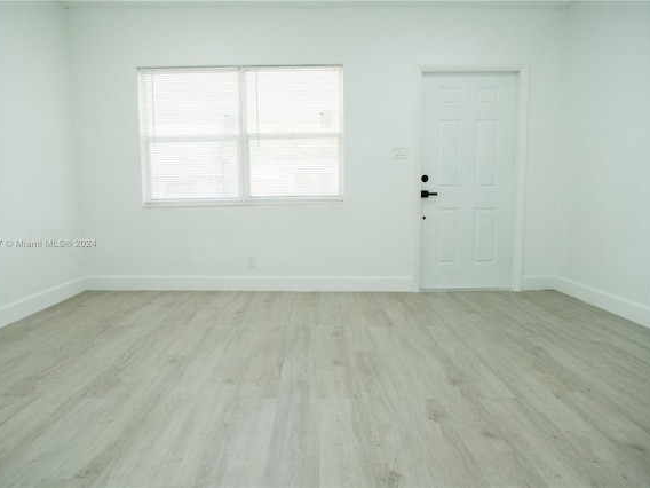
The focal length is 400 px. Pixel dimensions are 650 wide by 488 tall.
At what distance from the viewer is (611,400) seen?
6.54ft

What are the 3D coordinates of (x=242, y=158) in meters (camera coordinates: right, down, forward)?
(-0.85, -0.87, 4.13)

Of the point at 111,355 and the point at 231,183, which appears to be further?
the point at 231,183

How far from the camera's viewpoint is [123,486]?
1385mm

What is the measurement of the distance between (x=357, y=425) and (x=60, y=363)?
1.85 m

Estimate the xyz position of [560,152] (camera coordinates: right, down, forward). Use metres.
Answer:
(2.37, -0.92, 4.15)

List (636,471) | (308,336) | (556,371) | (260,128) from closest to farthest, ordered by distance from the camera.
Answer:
1. (636,471)
2. (556,371)
3. (308,336)
4. (260,128)

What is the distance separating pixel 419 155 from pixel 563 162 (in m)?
1.46

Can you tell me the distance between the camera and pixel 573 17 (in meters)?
3.91

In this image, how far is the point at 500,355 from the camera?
254cm

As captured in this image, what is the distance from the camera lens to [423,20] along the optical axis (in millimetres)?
3983

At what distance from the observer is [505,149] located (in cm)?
417

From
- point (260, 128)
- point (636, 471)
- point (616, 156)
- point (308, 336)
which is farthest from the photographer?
point (260, 128)

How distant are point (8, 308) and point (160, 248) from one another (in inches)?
54.9

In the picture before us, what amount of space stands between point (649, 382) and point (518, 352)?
641 mm

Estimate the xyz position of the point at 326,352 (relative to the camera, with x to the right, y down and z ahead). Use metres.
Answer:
(0.01, 0.69, 2.59)

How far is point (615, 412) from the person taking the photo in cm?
188

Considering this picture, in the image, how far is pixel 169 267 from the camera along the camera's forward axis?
4.21m

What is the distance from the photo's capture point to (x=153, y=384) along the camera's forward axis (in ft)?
7.01

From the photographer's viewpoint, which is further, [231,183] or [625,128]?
[231,183]

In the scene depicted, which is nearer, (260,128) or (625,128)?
(625,128)

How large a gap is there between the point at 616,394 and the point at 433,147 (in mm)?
2742

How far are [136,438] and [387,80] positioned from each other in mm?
3666
